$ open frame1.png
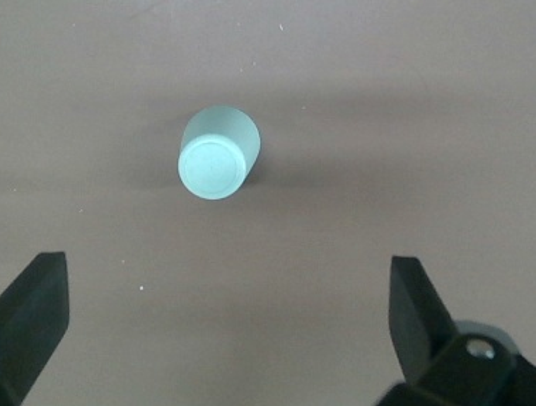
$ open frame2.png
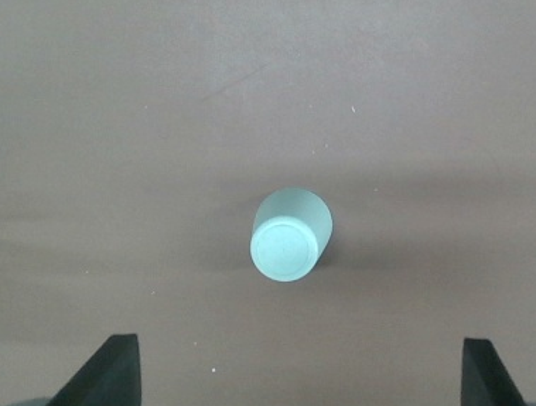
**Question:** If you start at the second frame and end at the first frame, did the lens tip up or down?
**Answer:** down

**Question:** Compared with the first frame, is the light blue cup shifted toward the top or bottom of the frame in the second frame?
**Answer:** bottom

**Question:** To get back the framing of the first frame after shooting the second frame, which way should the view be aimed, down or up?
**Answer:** down

